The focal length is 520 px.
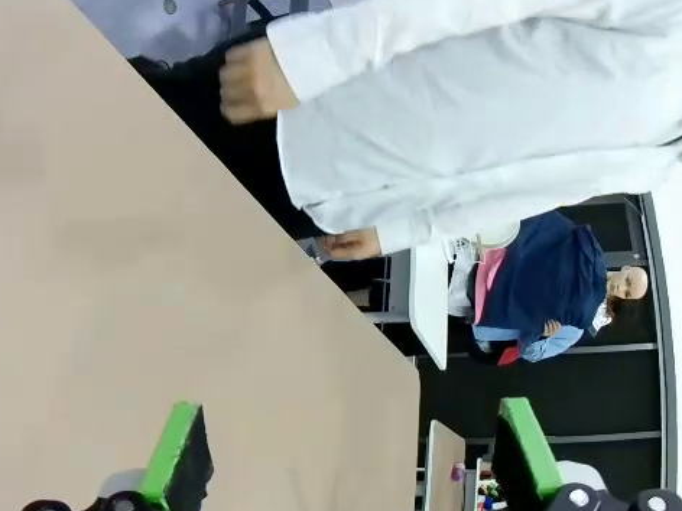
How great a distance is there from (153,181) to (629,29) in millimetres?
535

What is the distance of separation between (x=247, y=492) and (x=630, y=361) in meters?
4.347

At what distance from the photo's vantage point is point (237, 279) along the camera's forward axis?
46.6cm

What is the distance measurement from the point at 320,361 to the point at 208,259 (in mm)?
264

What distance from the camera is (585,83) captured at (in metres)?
0.557

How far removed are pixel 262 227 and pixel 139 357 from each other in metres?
0.218

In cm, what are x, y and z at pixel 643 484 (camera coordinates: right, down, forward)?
(244.0, 183.3, 344.7)

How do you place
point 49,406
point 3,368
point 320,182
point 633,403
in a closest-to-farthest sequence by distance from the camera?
point 3,368 → point 49,406 → point 320,182 → point 633,403

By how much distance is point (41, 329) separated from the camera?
255 millimetres

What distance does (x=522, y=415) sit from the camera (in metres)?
0.121

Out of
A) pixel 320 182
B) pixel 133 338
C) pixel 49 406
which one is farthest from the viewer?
pixel 320 182

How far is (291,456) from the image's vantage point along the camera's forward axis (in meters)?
0.543

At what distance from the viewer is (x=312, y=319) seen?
2.064 ft

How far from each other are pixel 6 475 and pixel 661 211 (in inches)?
193.47

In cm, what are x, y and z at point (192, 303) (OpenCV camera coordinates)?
(-11.6, 3.8, 39.9)

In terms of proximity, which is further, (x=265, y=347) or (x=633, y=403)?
(x=633, y=403)

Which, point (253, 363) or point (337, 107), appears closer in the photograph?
point (253, 363)

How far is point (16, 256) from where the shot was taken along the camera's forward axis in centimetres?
24.4

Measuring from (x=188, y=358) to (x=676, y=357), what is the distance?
4428 millimetres

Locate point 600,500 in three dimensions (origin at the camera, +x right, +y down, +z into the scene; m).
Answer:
(0.054, 0.050, 0.091)

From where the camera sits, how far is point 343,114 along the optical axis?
641 mm

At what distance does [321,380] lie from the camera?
2.090 ft

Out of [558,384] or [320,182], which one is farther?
[558,384]
